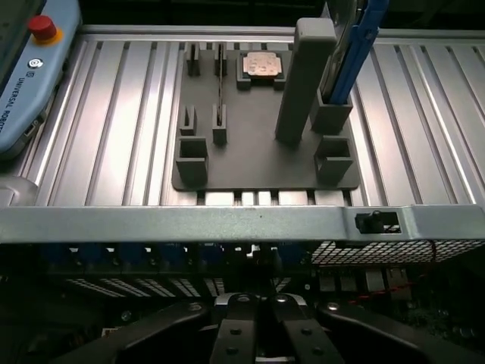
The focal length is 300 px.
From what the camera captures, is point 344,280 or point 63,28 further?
point 63,28

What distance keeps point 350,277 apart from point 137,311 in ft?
0.598

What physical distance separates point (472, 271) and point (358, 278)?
0.081 metres

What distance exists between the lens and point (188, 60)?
1.253 ft

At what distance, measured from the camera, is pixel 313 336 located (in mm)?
83

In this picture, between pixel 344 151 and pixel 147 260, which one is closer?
pixel 147 260

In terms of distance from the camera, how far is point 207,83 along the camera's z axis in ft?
1.301

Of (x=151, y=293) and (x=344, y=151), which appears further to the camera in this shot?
(x=344, y=151)

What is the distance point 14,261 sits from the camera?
14.6 centimetres

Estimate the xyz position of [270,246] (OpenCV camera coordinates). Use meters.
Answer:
(0.016, 0.033, 0.162)

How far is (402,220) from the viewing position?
133 mm

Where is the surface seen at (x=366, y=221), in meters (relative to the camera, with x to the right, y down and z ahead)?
(0.055, 0.016, 0.131)

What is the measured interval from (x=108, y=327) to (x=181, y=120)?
21.8cm

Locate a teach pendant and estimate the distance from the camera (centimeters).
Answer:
(29,68), 36.2 centimeters

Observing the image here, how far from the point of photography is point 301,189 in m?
0.331

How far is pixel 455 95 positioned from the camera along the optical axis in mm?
401

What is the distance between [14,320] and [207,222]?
11.2 cm

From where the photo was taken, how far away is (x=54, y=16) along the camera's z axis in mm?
407
